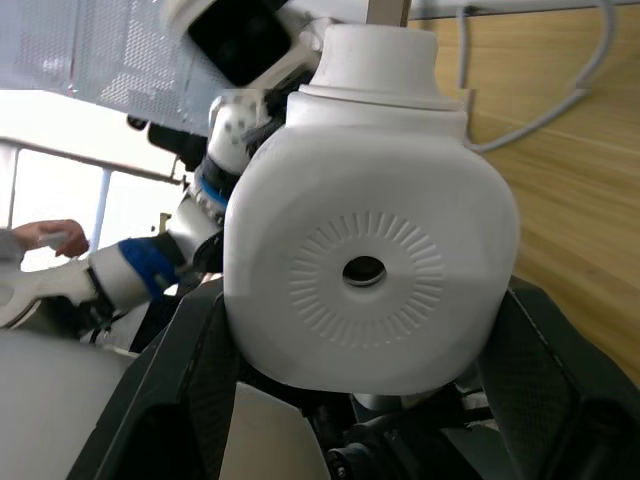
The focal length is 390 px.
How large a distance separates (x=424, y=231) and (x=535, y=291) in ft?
0.093

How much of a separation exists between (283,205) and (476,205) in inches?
1.37

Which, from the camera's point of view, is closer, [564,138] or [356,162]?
[356,162]

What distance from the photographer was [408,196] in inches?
2.75

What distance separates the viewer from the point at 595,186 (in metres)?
0.296

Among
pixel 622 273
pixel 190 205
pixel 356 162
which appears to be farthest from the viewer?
pixel 190 205

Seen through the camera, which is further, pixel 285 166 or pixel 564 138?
pixel 564 138

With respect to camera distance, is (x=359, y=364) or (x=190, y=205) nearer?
(x=359, y=364)

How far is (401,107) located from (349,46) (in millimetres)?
15

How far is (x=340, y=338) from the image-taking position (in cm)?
8.2

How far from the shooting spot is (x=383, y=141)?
0.224 ft

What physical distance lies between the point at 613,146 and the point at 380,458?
0.323m

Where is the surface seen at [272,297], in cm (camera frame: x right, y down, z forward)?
(-0.9, 1.2, 7.8)

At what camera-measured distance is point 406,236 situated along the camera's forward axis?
2.86 inches

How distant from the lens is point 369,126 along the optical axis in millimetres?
71

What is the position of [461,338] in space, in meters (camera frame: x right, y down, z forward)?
(0.030, 0.021, 0.081)

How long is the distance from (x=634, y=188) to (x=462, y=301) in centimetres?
28.2

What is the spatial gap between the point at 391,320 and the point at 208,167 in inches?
11.11

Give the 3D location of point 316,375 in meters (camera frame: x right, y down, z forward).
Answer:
(-0.001, 0.030, 0.086)

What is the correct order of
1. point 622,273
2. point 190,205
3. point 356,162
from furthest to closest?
point 190,205 → point 622,273 → point 356,162

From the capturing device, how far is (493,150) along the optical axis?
0.380m

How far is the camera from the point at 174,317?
7.7 cm

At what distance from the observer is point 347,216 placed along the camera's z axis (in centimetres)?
7.1
